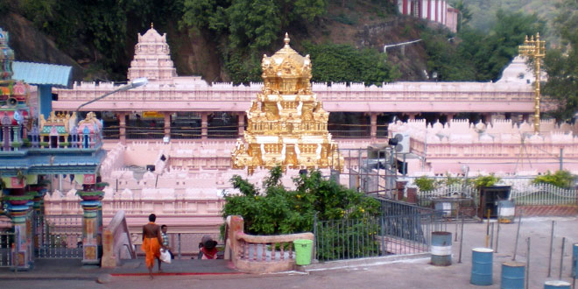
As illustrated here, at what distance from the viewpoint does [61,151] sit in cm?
1535

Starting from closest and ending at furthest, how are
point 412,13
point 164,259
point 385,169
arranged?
1. point 164,259
2. point 385,169
3. point 412,13

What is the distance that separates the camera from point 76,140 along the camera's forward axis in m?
15.5

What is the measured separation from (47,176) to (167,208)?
4.06 m

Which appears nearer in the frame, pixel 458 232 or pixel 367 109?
pixel 458 232

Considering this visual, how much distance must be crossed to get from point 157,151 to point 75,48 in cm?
2204

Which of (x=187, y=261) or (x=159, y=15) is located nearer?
(x=187, y=261)

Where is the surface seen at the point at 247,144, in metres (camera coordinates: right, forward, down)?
(-1.59, 31.86, 0.02)

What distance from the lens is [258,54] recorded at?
170ft

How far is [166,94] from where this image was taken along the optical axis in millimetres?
41688

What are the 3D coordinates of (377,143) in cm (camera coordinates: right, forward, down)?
(403, 3816, -6)

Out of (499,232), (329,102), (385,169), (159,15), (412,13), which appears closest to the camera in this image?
(499,232)

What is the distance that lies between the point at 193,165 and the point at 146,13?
25.8 metres

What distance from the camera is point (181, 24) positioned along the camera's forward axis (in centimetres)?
5444

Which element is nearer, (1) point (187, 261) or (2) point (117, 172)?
(1) point (187, 261)

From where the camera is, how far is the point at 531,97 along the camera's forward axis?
143 feet

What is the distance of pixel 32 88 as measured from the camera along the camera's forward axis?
20.6 m

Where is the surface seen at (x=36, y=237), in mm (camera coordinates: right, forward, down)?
(-4993, 16453, 1843)

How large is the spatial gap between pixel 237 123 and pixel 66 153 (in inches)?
1137

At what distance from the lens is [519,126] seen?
125 ft

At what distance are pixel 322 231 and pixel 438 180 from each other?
840cm

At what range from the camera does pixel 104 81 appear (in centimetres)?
5103

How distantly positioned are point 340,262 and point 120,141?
27.4 m
